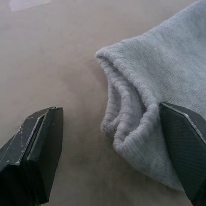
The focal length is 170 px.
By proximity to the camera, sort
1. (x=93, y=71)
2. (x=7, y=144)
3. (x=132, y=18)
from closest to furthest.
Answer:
(x=7, y=144), (x=93, y=71), (x=132, y=18)

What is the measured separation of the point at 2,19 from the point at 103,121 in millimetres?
147

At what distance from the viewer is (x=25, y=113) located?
0.332 ft

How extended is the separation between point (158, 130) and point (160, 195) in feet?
0.107

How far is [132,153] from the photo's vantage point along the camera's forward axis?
76 millimetres

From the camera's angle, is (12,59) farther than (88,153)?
Yes

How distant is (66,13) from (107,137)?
0.137 m

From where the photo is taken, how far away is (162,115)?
89 millimetres

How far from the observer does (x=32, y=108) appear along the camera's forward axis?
10.4cm

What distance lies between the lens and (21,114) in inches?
3.96

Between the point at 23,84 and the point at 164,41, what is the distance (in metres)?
0.105

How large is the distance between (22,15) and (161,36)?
133mm

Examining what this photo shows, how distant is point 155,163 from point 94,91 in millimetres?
57

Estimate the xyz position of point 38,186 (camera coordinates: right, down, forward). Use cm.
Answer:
(-2.3, 3.0, 6.0)

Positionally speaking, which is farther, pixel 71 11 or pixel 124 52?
pixel 71 11

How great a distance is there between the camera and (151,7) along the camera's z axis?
0.183 m

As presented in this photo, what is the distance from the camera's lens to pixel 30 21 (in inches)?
6.15

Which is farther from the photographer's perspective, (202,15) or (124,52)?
(202,15)

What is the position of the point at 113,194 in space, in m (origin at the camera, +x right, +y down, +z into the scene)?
(0.005, 0.045, 0.084)

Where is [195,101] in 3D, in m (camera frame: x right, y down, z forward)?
(0.058, -0.001, 0.110)

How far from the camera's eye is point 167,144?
0.084m

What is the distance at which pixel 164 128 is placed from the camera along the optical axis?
0.087 meters

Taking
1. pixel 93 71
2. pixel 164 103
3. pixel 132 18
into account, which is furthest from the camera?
pixel 132 18
